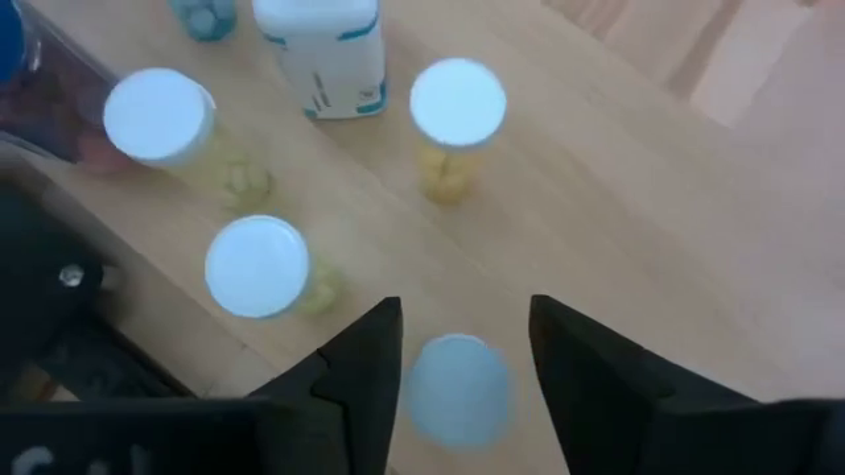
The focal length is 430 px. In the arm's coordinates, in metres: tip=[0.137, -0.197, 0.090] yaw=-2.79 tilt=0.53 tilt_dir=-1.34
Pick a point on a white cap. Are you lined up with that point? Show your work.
White cap: pixel (256, 257)
Where the gripper would land: (443, 317)
Gap right in the picture: about -0.052 m
Gap up in the picture: about 0.015 m
Picture right, in the arm's axes = (cos(yaw), sin(yaw)) = (cos(-2.79), sin(-2.79)) = (-0.939, -0.344)
Picture up, in the arm's axes = (-sin(yaw), cos(yaw)) = (0.344, -0.939)
Move = gap right * picture right + gap up * picture up = -0.052 * (-0.939, -0.344) + 0.015 * (0.344, -0.939) = (0.054, 0.004) m
New position = tip + move = (0.137, -0.197) + (0.054, 0.004) = (0.191, -0.193) m
Length of the move = sqrt(0.054^2 + 0.004^2) = 0.054 m
Lined up (within 0.02 m)? 0.054 >= 0.02, so no
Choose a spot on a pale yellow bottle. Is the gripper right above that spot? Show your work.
Pale yellow bottle: pixel (165, 131)
Where the gripper would land: (443, 317)
Gap right in the picture: about -0.078 m
Gap up in the picture: about 0.049 m
Picture right, in the arm's axes = (cos(yaw), sin(yaw)) = (cos(-2.79), sin(-2.79)) = (-0.939, -0.344)
Picture up, in the arm's axes = (-sin(yaw), cos(yaw)) = (0.344, -0.939)
Move = gap right * picture right + gap up * picture up = -0.078 * (-0.939, -0.344) + 0.049 * (0.344, -0.939) = (0.090, -0.019) m
New position = tip + move = (0.137, -0.197) + (0.090, -0.019) = (0.227, -0.216) m
Length of the move = sqrt(0.090^2 + (-0.019)^2) = 0.092 m
Lined up (within 0.02 m)? 0.092 >= 0.02, so no
